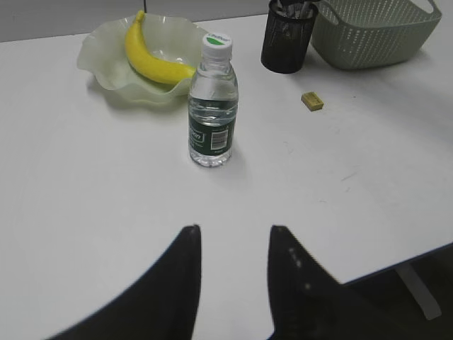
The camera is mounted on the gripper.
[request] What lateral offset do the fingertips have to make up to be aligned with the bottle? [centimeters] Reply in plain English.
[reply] Seen from the wrist camera, the bottle is offset from the fingertips by 1.9cm to the left.
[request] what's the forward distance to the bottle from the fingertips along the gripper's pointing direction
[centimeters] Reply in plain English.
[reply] The remaining forward travel before the fingers are even with the bottle is 27.6cm.
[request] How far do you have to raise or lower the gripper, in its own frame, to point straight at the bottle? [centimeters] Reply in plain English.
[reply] From the hand camera's perspective, the bottle is offset from the gripper centerline by 0.3cm up.
